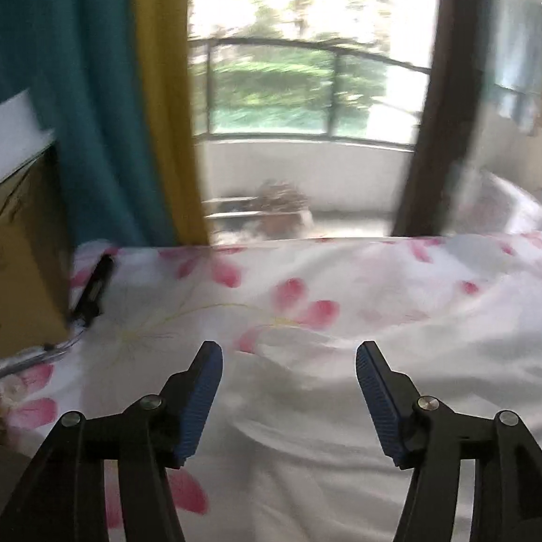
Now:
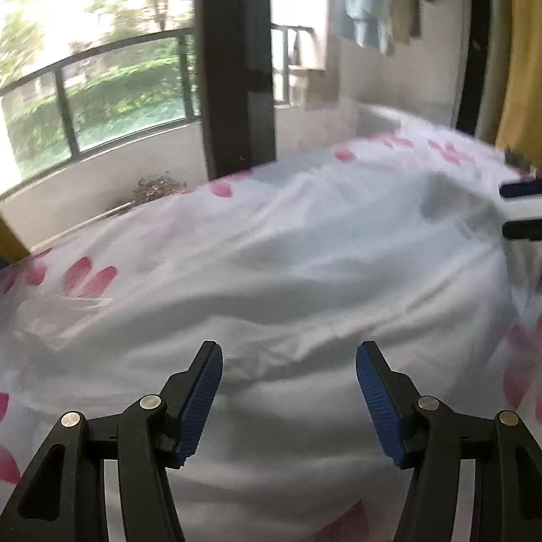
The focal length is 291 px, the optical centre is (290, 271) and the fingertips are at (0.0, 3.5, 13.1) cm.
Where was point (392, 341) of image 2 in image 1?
out of view
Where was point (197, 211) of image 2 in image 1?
[404, 270]
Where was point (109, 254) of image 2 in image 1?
[323, 285]
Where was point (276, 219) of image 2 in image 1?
[493, 314]
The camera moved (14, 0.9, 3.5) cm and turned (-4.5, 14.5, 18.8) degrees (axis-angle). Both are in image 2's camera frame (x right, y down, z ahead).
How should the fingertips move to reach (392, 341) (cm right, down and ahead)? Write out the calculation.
In image 1: out of view, so can't triangulate
Depth by eye ≈ 14.4 cm
Right of the camera ≈ 5.4 cm
Down from the camera ≈ 3.7 cm
Offset = (right, down, depth) - fingertips = (5.4, 3.7, 14.4) - (0.0, 3.5, 13.1) = (5.4, 0.2, 1.3) cm
Between the fingers? no
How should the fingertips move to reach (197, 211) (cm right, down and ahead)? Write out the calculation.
In image 1: (404, 270)
Lens distortion: too large to triangulate
Depth by eye ≈ 30.2 cm
Right of the camera ≈ -10.1 cm
Down from the camera ≈ -6.6 cm
Offset = (right, down, depth) - fingertips = (-10.1, -6.6, 30.2) - (0.0, 3.5, 13.1) = (-10.1, -10.1, 17.1) cm
Between the fingers? no
